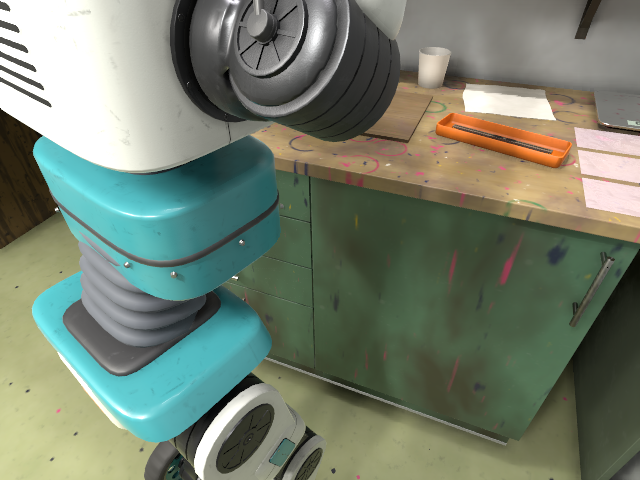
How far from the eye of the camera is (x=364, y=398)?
1.385 metres

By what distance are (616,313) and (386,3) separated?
1343 mm

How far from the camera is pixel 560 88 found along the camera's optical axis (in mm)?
1096

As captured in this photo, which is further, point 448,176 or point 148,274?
point 448,176

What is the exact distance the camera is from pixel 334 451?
1.253 m

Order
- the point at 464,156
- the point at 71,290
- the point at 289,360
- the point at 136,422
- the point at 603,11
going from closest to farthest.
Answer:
the point at 136,422
the point at 71,290
the point at 464,156
the point at 603,11
the point at 289,360

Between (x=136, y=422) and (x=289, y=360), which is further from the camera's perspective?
(x=289, y=360)

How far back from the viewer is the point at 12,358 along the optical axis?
1520 mm

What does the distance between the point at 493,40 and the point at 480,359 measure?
82.3 centimetres

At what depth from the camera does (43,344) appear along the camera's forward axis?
1567 mm

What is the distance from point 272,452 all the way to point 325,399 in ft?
2.615

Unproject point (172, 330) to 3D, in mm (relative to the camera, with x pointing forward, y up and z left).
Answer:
(514, -112, 183)

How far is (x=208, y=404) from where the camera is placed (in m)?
0.481

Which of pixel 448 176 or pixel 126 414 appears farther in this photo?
pixel 448 176

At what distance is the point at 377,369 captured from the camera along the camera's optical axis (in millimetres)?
1173

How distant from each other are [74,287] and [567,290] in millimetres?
846

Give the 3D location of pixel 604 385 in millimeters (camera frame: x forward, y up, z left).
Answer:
(1187, -417, -815)

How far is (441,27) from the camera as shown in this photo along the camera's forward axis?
112.4 cm

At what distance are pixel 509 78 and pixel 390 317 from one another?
729 millimetres

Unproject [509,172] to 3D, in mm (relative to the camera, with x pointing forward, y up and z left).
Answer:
(760, 124, -347)

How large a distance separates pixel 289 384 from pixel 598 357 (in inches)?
38.74

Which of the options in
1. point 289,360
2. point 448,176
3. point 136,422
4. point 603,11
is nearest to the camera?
point 136,422

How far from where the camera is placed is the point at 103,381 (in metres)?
0.477
